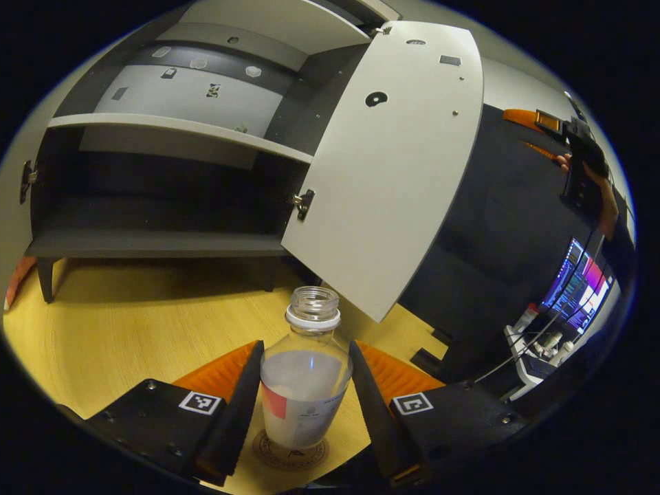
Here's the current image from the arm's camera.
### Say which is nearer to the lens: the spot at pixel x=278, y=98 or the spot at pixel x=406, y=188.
The spot at pixel x=406, y=188

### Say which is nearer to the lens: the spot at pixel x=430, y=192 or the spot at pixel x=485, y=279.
The spot at pixel x=430, y=192

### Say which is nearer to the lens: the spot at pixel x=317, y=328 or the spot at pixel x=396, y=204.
The spot at pixel x=317, y=328

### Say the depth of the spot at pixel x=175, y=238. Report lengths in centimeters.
About 26.9 centimetres

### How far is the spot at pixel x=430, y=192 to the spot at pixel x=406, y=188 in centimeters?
About 3.1 centimetres

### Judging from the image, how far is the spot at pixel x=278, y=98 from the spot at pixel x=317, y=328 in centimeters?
About 66.2 centimetres

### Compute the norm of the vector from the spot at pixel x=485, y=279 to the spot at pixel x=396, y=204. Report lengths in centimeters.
About 89.3 centimetres

